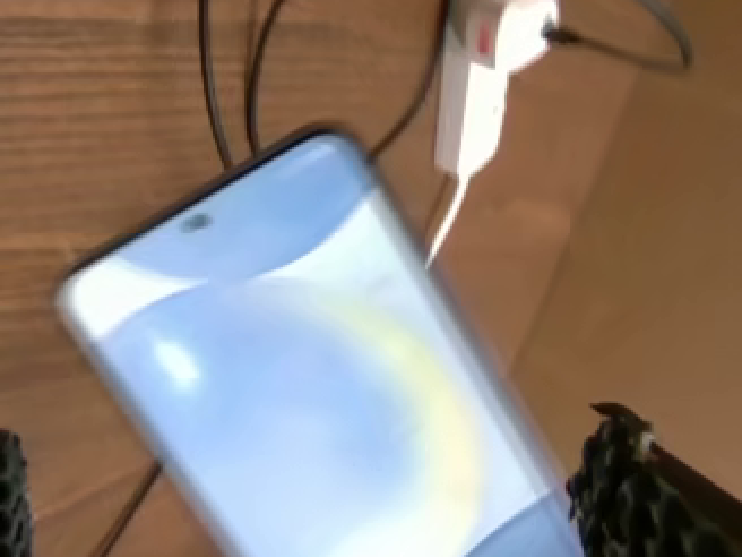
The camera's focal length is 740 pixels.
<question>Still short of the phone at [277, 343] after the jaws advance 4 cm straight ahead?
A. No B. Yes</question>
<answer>B</answer>
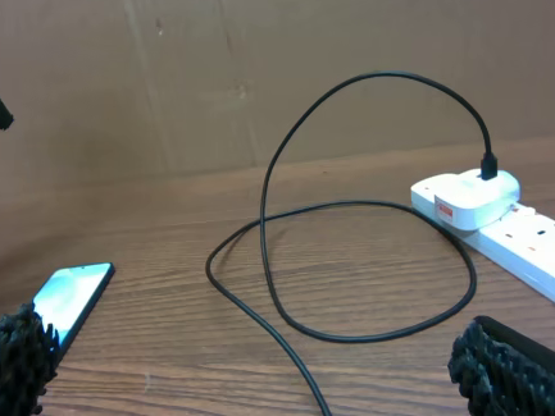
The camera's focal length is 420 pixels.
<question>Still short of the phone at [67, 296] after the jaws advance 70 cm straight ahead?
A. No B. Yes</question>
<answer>A</answer>
